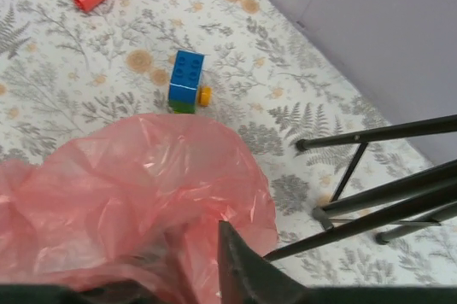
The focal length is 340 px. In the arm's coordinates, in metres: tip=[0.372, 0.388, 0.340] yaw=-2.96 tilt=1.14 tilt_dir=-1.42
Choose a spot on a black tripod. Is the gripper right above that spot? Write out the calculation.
Black tripod: pixel (439, 192)
Where the gripper would land: (182, 261)
Error right in the image ~ 0.165 m
Error up in the image ~ 0.035 m
Image right, in the arm's axes = (cos(yaw), sin(yaw)) = (cos(-2.96), sin(-2.96)) = (-0.984, -0.181)
Image up, in the arm's axes = (-sin(yaw), cos(yaw)) = (0.181, -0.984)
Move = error right * image right + error up * image up = 0.165 * (-0.984, -0.181) + 0.035 * (0.181, -0.984) = (-0.156, -0.064) m
New position = tip + move = (0.372, 0.388) + (-0.156, -0.064) = (0.216, 0.324) m
Distance to move = sqrt((-0.156)**2 + (-0.064)**2) = 0.169 m
Lined up (within 0.02 m)? 0.169 >= 0.02, so no
